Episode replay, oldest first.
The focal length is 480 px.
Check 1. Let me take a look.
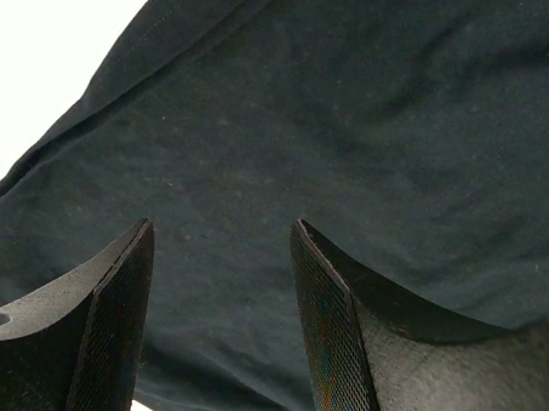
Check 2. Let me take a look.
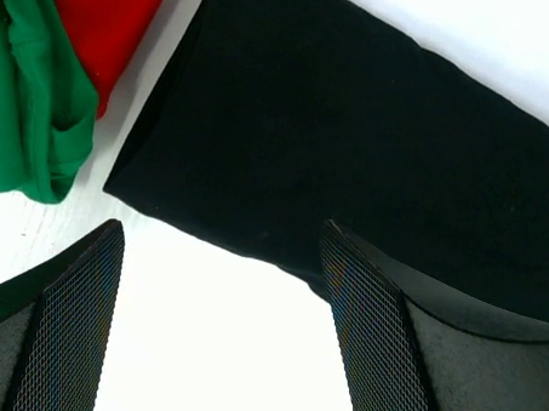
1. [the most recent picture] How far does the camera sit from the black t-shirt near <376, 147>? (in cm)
24.0 centimetres
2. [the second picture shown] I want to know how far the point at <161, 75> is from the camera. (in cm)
22.4 centimetres
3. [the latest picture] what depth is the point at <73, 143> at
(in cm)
20.2 centimetres
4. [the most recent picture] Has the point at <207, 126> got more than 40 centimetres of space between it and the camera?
no
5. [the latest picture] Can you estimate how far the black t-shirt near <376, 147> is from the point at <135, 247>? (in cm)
13.8 centimetres
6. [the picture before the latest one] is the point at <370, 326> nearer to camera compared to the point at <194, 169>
yes
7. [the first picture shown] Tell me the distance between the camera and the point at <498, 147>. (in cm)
20.9 centimetres
